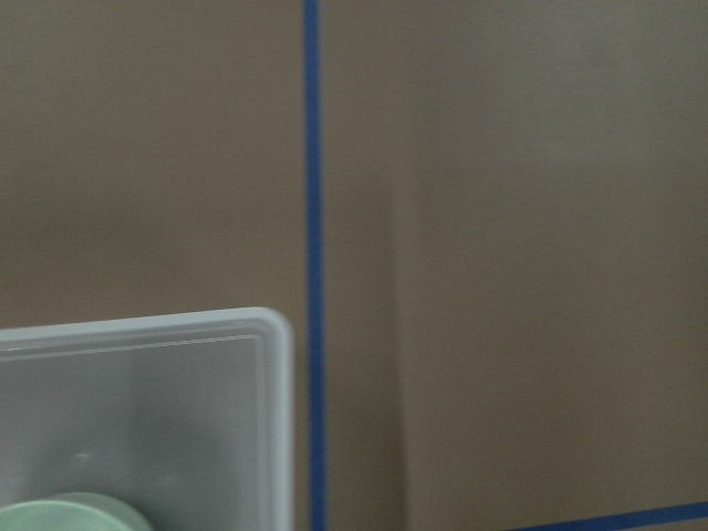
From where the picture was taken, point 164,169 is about 30.9 cm away.
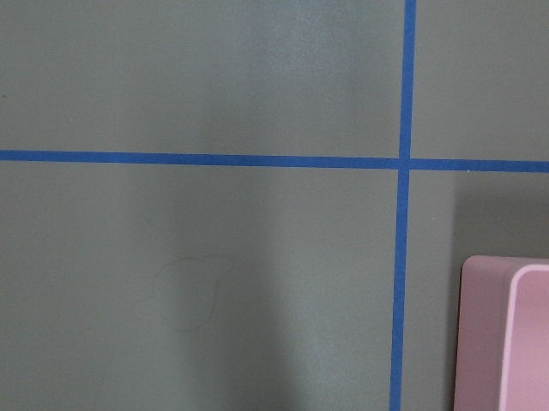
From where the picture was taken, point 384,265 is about 36.2 cm away.
